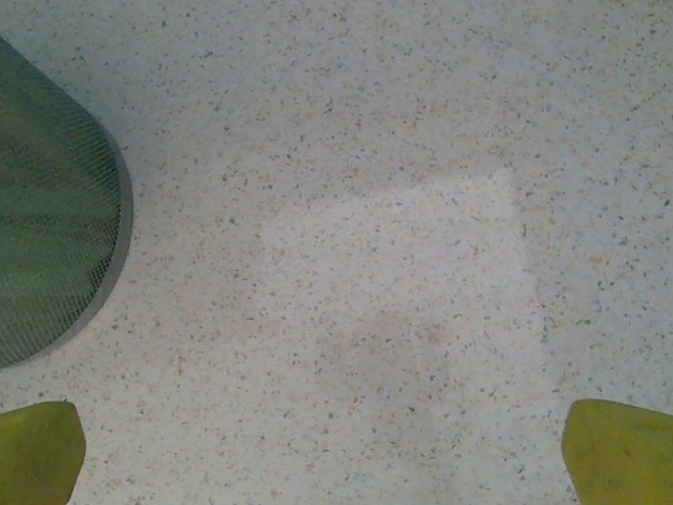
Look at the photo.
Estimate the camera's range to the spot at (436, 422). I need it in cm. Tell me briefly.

Close to 30.1 cm.

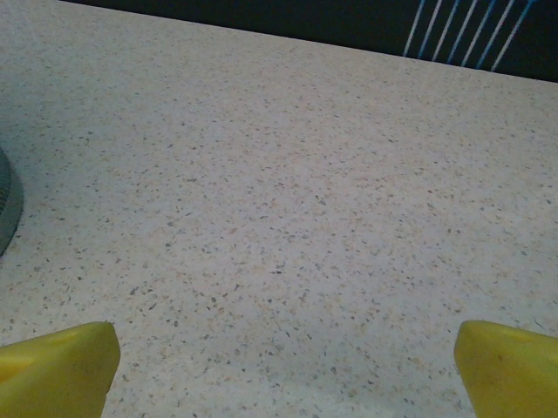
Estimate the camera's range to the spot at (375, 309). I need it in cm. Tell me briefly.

Close to 20.3 cm.

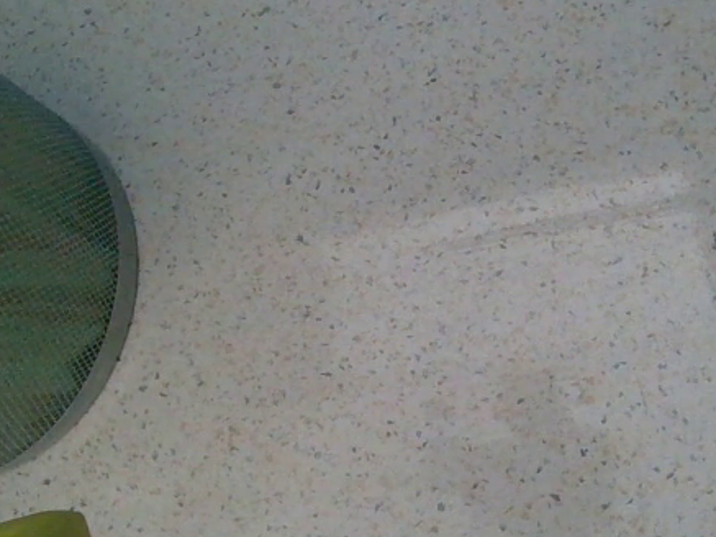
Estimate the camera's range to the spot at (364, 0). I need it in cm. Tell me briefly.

Close to 33.9 cm.

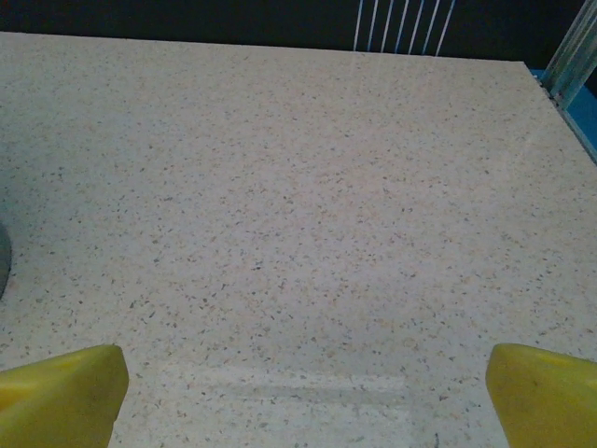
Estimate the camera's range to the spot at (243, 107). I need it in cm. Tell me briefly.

Close to 39.0 cm.

